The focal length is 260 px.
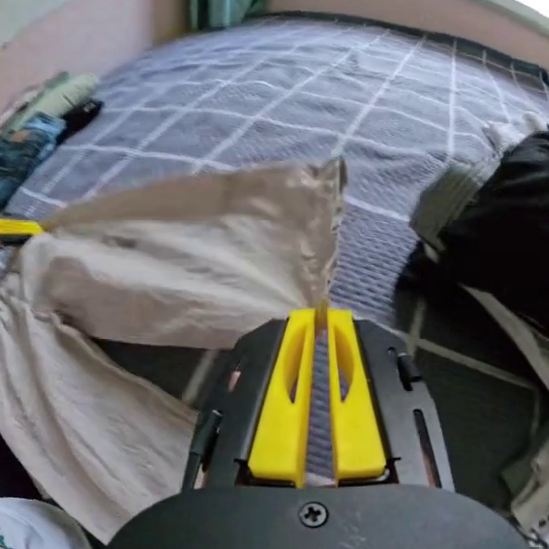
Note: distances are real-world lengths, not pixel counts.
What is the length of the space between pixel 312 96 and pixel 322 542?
0.686 meters

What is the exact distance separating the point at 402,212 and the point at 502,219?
0.675 ft

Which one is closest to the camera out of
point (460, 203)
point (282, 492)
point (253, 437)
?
point (282, 492)

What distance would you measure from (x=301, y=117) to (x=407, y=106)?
256mm

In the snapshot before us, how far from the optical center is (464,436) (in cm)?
17.4

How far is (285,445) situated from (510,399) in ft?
0.945

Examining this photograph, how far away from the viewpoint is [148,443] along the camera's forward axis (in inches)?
8.02

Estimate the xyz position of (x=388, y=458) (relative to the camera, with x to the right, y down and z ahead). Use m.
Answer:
(0.027, 0.046, 0.051)

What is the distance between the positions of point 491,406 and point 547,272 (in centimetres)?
16.8

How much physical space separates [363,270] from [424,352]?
0.366 ft

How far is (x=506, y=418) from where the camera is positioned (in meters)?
0.170

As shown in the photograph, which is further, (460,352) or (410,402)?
(460,352)

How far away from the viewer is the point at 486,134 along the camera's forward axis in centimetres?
42.5

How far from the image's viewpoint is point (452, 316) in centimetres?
23.8

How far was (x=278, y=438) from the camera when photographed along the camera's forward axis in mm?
62

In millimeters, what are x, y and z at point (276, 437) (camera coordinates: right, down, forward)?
(-1, 44, 62)

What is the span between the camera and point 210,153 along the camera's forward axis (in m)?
0.430

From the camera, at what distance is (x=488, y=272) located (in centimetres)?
13.3

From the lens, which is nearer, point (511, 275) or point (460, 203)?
point (511, 275)

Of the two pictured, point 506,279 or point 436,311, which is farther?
point 436,311

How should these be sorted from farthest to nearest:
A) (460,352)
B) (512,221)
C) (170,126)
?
(170,126) → (460,352) → (512,221)

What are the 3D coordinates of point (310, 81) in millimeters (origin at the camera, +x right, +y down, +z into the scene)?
(65, -504, 586)

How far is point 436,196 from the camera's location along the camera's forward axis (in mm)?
188
